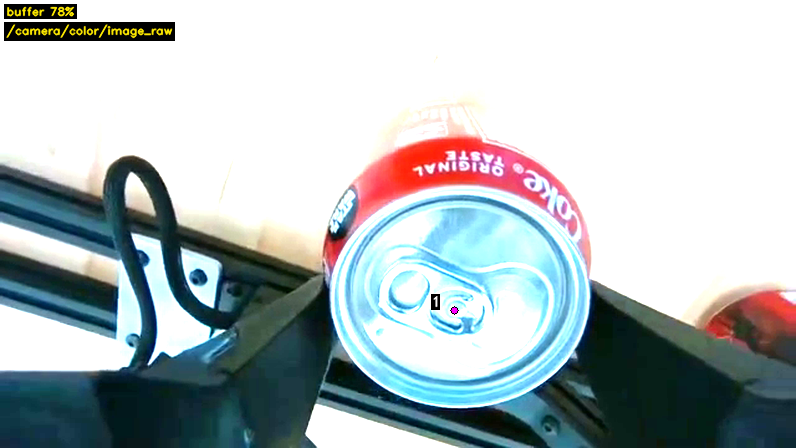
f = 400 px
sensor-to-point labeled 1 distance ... 87mm
